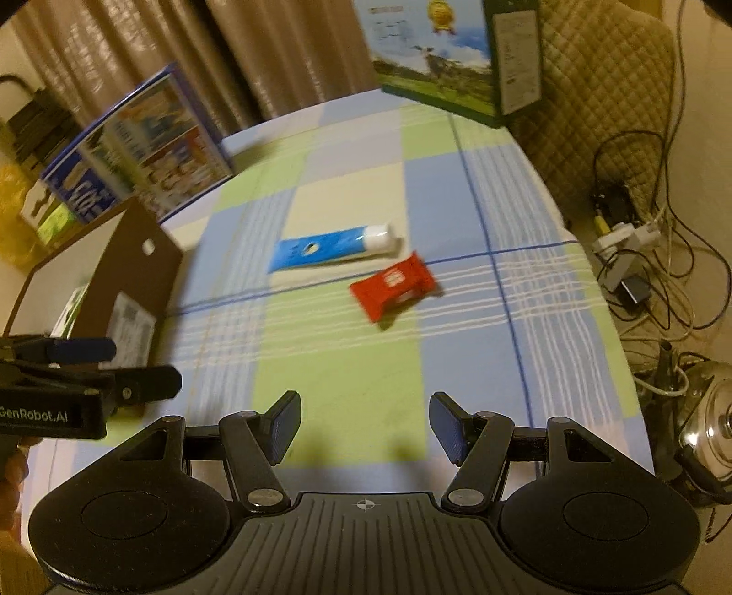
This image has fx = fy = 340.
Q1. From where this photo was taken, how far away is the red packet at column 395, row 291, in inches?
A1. Depth: 11.0 inches.

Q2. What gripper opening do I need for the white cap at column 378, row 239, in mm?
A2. Probably around 30 millimeters.

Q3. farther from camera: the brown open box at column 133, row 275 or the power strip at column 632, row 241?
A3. The power strip is the farther one.

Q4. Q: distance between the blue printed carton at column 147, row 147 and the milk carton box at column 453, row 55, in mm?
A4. Just about 463 millimeters.

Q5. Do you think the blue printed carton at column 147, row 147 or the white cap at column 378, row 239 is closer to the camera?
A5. It's the white cap.

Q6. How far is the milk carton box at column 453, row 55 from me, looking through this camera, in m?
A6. Close to 0.349 meters.

